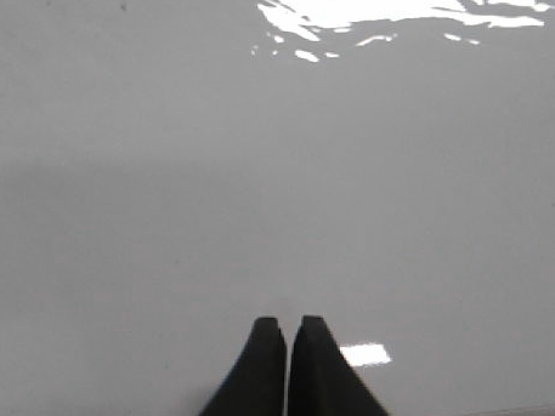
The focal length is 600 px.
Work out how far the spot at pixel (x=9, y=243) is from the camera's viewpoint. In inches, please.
approximately 5.8 in
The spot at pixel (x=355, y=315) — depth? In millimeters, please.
approximately 147 mm
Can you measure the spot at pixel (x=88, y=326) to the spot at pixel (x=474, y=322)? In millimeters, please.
approximately 94 mm
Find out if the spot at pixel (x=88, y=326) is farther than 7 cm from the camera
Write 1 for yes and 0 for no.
1
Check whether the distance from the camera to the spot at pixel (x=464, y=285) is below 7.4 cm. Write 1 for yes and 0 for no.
0
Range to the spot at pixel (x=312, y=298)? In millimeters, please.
approximately 147 mm
